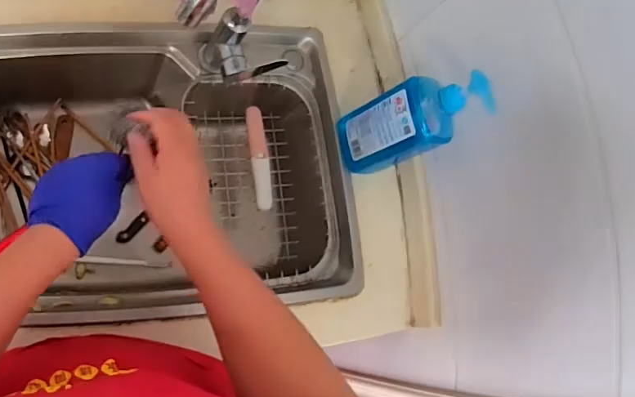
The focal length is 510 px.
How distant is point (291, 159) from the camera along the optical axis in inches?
33.04

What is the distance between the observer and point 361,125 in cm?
73.9

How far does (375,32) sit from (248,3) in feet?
1.659

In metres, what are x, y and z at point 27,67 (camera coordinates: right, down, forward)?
(-0.489, -0.229, 0.738)

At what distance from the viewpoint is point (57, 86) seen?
0.770 m

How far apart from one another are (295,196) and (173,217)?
0.413 m

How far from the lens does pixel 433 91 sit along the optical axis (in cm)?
66.2

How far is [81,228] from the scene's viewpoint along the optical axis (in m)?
0.399

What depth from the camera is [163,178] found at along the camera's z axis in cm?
43.5

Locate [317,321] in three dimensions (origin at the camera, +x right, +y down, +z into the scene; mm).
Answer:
(8, 183, 752)

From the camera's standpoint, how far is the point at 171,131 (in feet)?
1.497

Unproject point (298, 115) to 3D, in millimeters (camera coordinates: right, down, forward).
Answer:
(-30, -134, 822)

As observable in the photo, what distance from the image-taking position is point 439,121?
26.24 inches

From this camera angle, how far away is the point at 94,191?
416mm
